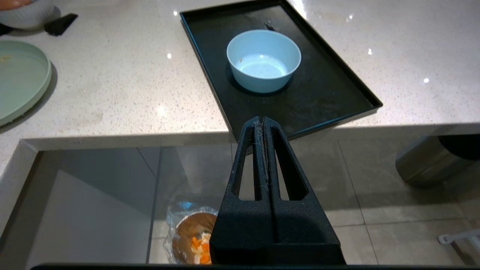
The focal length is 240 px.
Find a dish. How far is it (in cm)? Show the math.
Pixel: (264, 54)
Edge pixels: (231, 39), (290, 78)
Span in pixels = √((290 - 231)² + (78 - 39)²) = 71 px
True span ≈ 12.2 cm
Distance from the camera = focal length × true span / span in pixels = 240 × 12.2 / 71 = 41.2 cm
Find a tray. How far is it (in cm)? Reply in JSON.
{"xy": [325, 96], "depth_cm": 42.0}
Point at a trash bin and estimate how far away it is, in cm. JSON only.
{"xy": [440, 155], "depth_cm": 104.8}
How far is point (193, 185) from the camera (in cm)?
118.9
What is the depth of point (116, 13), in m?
0.531
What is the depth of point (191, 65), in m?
0.456
